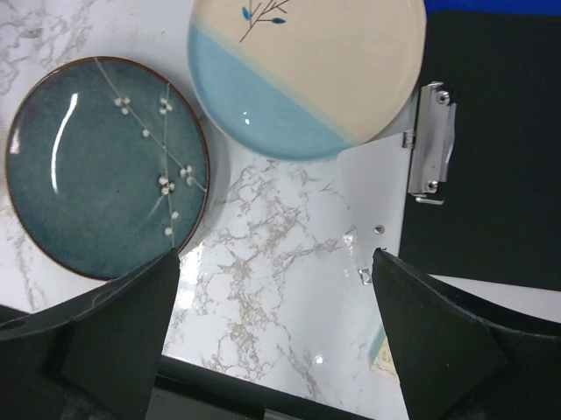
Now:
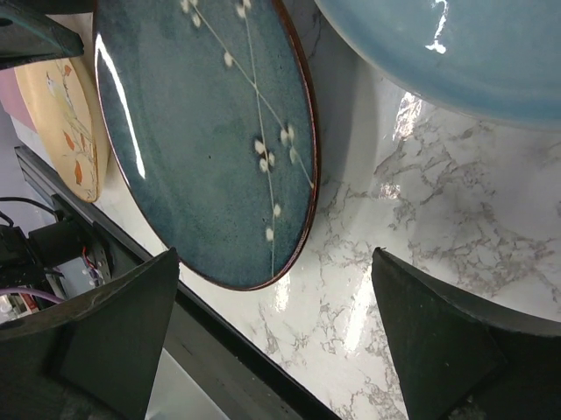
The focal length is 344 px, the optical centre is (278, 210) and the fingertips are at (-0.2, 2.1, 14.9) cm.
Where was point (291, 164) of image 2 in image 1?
[188, 186]
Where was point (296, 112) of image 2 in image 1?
[195, 158]
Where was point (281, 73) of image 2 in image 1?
[187, 140]
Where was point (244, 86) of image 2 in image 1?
[156, 147]
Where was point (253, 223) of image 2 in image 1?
[153, 229]
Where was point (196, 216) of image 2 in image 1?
[96, 237]
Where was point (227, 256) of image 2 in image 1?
[128, 258]
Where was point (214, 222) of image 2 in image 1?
[115, 237]
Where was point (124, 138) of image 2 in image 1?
[25, 182]
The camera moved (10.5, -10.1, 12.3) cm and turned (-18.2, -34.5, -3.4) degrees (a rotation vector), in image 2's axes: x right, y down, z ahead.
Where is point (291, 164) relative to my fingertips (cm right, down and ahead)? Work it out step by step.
In image 1: (188, 186)
Lens distortion: small
Without the rotation = (188, 186) rotated by (18.2, 34.5, 3.4) degrees = (411, 64)
Parallax in x = 411 - 291 = 120 px
Pixels from centre = 411 - 278 = 133 px
Depth = (focal length × move right - pixels from centre × move ahead) / parallax = (344 × 10.5 - 133 × 12.3) / 120 = (3612 - 1635.9) / 120 = 1976.1 / 120 = 16.5 cm
Right of the camera = (x - centre x) × depth / focal length = (291 - 278) × 16.5 / 344 = 0.6 cm
Down from the camera = (y - centre y) × depth / focal length = (164 - 210) × 16.5 / 344 = -2.2 cm
From the fingertips = (right, down, depth) - fingertips = (0.6, -2.2, 16.5) - (-0.2, 2.1, 14.9) = (0.8, -4.3, 1.6) cm
Between the fingers? no
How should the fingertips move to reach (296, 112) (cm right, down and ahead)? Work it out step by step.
In image 1: (195, 158)
Lens distortion: small
Without the rotation = (195, 158) rotated by (18.2, 34.5, 3.4) degrees = (422, 28)
Parallax in x = 422 - 296 = 126 px
Pixels from centre = 422 - 278 = 144 px
Depth = (focal length × move right - pixels from centre × move ahead) / parallax = (344 × 10.5 - 144 × 12.3) / 126 = (3612 - 1771.2) / 126 = 1840.8 / 126 = 14.6 cm
Right of the camera = (x - centre x) × depth / focal length = (296 - 278) × 14.6 / 344 = 0.8 cm
Down from the camera = (y - centre y) × depth / focal length = (112 - 210) × 14.6 / 344 = -4.2 cm
From the fingertips = (right, down, depth) - fingertips = (0.8, -4.2, 14.6) - (-0.2, 2.1, 14.9) = (1.0, -6.3, -0.3) cm
Between the fingers? no
